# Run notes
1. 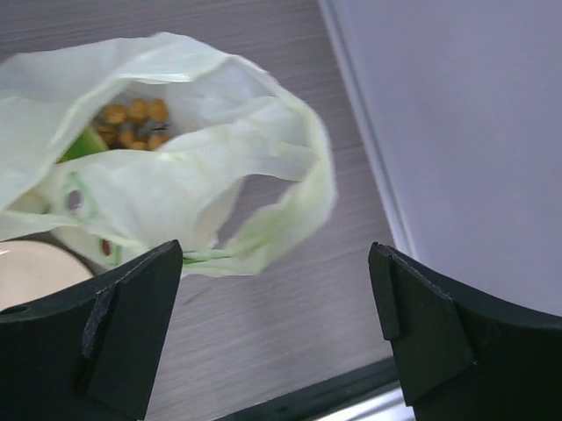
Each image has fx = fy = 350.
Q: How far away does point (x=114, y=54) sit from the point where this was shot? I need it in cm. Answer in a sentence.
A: That's 30.6 cm.
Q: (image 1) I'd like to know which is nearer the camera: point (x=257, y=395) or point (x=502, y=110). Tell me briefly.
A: Going with point (x=502, y=110).
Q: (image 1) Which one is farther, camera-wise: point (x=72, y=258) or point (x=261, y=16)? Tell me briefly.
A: Point (x=261, y=16), I'd say.
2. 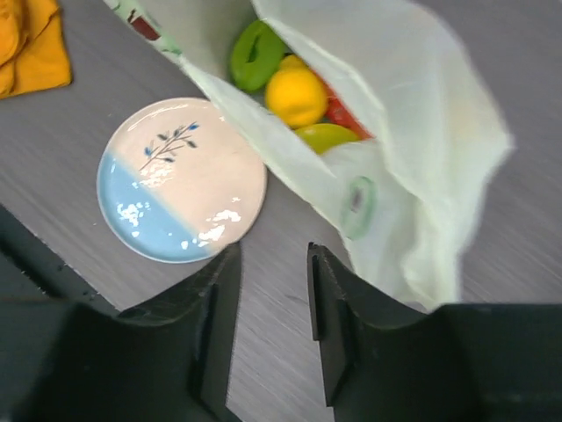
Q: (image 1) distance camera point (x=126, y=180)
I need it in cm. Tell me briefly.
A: Depth: 23.4 cm.
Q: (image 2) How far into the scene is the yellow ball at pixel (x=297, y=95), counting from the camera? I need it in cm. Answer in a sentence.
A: The yellow ball at pixel (x=297, y=95) sits about 39.6 cm away.
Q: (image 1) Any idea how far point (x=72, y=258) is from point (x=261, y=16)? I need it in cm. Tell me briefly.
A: Around 43.2 cm, point to point.
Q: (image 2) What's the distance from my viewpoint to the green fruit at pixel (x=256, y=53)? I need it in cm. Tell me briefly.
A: Looks like 41.4 cm.
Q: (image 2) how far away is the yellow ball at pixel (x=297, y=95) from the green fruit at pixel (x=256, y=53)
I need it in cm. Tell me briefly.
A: About 7.7 cm, straight-line.
